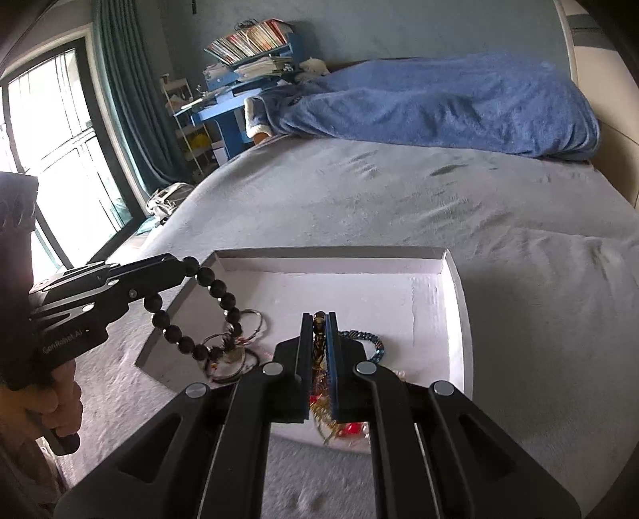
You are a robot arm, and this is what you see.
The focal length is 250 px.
[request] In this picture, how far from the camera is pixel x=282, y=235?
1: 719 millimeters 2: 377 millimeters
[reply] 2
[request] Give me the range from the camera to pixel x=425, y=376.
1: 307 millimeters 2: 166 millimeters 3: 89 millimeters 4: 48 millimeters
[reply] 2
[request] distance from camera to pixel x=254, y=264?
1: 620 millimeters 2: 306 millimeters
[reply] 2
[request] Which is at less depth: pixel x=143, y=201 or pixel x=227, y=357?
1: pixel x=143, y=201 2: pixel x=227, y=357
[reply] 2
[request] Estimate how far from the lens pixel x=500, y=178 is.
1: 640 millimeters 2: 393 millimeters 3: 241 millimeters 4: 148 millimeters
[reply] 2
